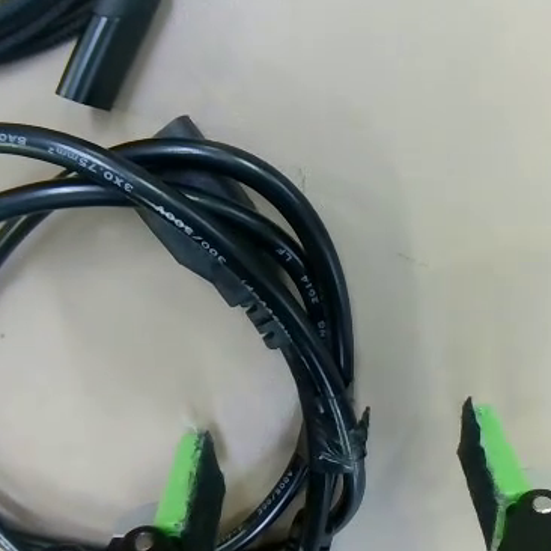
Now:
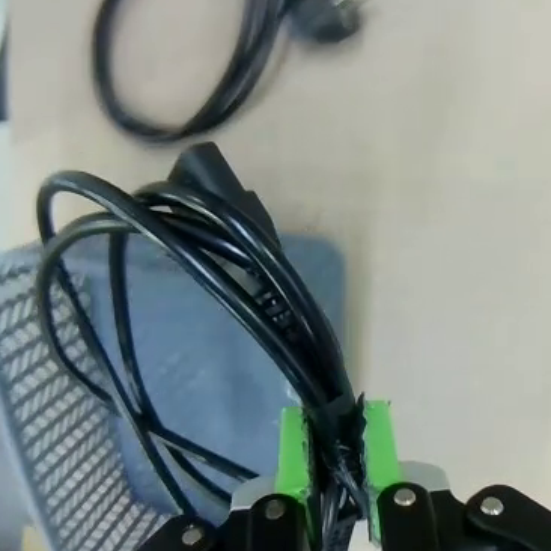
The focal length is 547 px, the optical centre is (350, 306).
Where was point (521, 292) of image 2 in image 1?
out of view
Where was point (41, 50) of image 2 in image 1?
out of view
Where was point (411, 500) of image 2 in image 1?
on the gripper
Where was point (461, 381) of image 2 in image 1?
out of view
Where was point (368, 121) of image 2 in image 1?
out of view
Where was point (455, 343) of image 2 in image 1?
out of view
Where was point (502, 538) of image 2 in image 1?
on the gripper
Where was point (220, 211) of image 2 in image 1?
moved
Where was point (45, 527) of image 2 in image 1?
out of view
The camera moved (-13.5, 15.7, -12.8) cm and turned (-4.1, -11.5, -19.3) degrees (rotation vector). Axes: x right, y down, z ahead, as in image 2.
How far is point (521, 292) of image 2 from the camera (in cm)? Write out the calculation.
Match in image 1: out of view, so can't triangulate
Depth by eye ~ 34.6 cm
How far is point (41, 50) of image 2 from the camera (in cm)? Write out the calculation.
Match in image 1: out of view, so can't triangulate
Depth by eye ~ 34.2 cm
